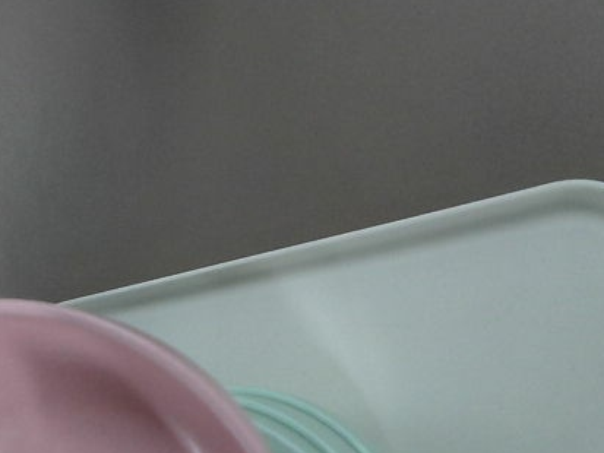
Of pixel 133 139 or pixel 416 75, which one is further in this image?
pixel 133 139

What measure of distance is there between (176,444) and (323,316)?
12.4cm

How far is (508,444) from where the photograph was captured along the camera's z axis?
271 mm

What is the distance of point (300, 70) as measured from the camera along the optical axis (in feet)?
1.05

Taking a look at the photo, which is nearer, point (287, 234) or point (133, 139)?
point (287, 234)

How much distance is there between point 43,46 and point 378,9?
0.20 metres

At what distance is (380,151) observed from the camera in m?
0.30

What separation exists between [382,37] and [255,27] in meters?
0.07

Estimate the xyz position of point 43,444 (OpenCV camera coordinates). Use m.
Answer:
(-0.074, 0.063, 0.189)

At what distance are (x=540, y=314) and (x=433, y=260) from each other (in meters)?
0.05

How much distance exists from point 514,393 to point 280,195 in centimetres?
13.1

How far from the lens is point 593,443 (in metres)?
0.26

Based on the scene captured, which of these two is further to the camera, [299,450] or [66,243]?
[66,243]

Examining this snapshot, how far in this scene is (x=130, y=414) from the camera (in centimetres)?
19.0

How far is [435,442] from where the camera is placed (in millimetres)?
281

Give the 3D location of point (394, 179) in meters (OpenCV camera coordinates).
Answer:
(0.040, -0.021, 0.298)

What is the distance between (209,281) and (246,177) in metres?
0.05

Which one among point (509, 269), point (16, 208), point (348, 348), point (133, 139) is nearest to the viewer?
point (509, 269)

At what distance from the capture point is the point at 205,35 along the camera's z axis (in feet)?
1.11

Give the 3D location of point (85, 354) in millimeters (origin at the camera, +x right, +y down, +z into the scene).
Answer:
(-60, 36, 185)

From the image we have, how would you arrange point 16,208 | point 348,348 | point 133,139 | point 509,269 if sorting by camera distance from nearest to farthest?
point 509,269
point 348,348
point 133,139
point 16,208

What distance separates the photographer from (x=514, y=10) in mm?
287

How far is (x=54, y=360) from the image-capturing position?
0.607 ft
